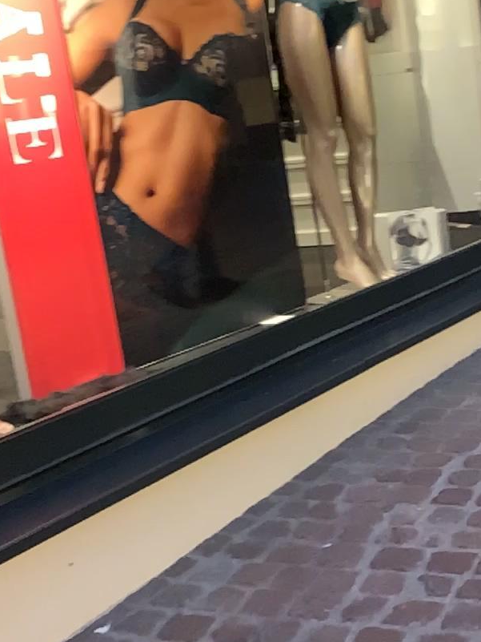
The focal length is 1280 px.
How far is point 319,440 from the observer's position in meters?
3.41

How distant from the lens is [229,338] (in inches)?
160

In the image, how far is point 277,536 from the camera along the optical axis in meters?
2.99

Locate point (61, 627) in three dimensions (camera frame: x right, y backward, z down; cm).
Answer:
(-36, -267, 62)

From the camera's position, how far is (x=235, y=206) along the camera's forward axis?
4.33m

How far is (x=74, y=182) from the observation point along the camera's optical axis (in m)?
3.75

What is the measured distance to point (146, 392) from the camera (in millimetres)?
3191

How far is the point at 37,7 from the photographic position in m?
3.65

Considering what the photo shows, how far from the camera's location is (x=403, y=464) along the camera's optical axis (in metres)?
3.29

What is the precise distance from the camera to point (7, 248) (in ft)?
11.9
